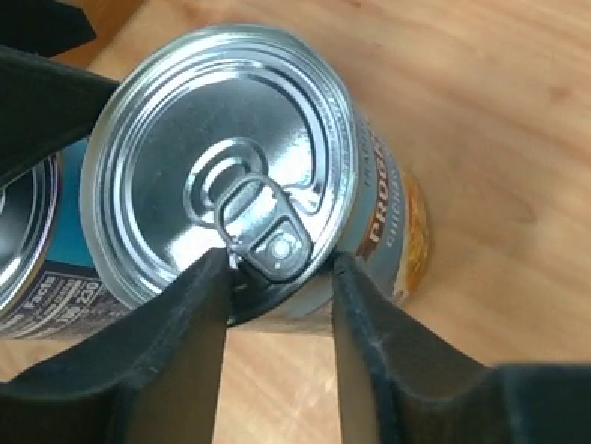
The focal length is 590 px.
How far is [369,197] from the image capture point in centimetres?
15.2

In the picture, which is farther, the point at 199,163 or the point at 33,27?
the point at 33,27

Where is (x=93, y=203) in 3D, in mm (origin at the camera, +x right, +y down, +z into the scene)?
(-56, -5, 165)

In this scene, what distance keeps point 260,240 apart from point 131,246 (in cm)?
3.8

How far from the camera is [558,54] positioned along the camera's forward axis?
237mm

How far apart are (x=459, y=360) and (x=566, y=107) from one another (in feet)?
0.610

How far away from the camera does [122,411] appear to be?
6.4cm

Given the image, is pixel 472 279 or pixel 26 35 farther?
pixel 472 279

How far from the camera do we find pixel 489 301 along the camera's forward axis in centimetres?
23.0

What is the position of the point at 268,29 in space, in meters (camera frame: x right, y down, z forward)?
(-0.007, -0.053, 0.159)

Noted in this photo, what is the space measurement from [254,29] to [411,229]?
0.282ft

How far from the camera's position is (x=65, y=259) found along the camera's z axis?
17.9cm

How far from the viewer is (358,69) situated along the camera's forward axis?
0.269m

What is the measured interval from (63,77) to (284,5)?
0.158m

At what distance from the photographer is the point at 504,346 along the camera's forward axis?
0.737 feet

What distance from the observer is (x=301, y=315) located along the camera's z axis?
15.8cm

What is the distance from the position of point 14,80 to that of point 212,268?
7.9 cm

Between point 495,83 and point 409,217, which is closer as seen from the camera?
point 409,217

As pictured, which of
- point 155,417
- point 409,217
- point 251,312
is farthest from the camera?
point 409,217

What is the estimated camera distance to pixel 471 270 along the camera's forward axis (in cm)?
23.4

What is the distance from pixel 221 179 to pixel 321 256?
0.116 ft

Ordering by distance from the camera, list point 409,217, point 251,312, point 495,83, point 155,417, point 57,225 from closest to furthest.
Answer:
1. point 155,417
2. point 251,312
3. point 57,225
4. point 409,217
5. point 495,83

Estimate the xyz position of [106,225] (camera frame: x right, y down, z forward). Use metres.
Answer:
(-0.052, 0.001, 0.163)
